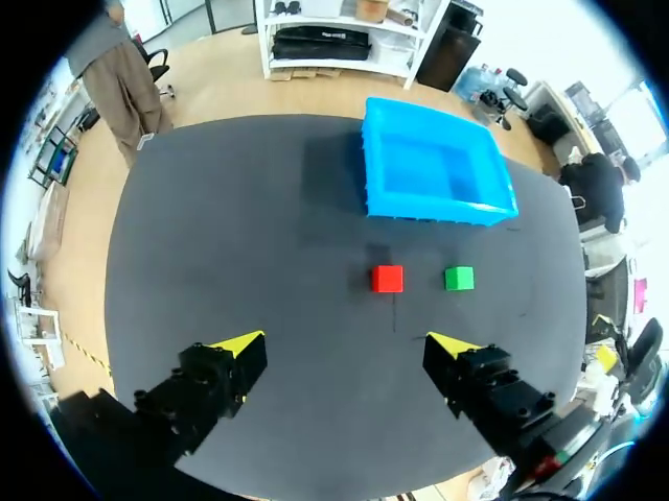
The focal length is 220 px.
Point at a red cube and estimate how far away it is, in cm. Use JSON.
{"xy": [387, 277], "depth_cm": 24.6}
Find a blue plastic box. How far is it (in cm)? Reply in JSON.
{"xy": [435, 166], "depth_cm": 31.7}
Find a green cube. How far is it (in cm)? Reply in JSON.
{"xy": [458, 277], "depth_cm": 25.6}
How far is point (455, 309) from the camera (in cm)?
27.6
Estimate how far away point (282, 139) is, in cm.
29.9
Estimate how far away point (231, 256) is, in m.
0.248
